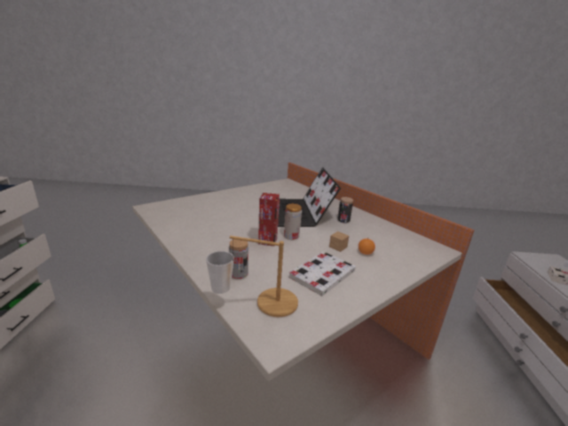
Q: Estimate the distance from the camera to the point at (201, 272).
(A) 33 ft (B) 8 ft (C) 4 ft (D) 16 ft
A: (C) 4 ft
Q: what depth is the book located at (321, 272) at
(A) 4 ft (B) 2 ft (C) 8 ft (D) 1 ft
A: (A) 4 ft
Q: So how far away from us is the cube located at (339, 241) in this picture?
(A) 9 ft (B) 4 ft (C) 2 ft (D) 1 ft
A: (B) 4 ft
